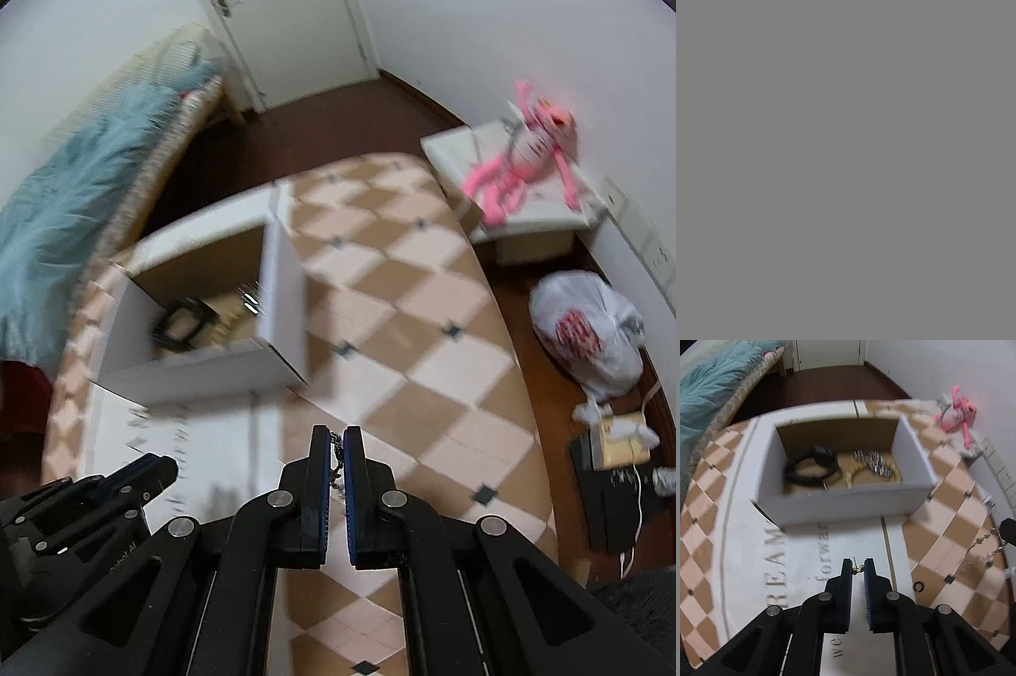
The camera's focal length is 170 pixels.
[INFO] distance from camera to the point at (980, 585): 16.5 cm.
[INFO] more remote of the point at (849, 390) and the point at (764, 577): The point at (849, 390).
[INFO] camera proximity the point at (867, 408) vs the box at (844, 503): The box at (844, 503).
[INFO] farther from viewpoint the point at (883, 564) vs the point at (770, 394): The point at (770, 394).
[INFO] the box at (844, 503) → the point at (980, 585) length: 22.3 cm.
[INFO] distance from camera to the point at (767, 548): 19.0 cm.
